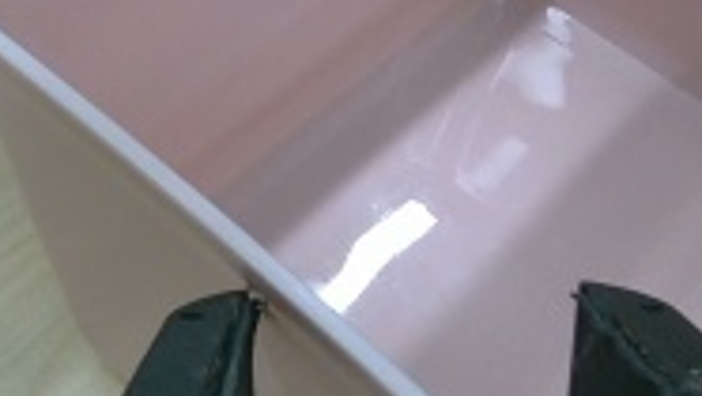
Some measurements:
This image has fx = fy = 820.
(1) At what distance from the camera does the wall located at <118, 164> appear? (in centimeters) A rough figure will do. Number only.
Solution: 10
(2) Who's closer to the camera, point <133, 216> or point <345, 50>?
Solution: point <133, 216>
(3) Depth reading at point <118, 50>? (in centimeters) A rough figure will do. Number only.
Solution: 19
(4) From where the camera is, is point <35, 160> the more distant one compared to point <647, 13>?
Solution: no
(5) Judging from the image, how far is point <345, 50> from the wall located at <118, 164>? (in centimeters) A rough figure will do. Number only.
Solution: 18
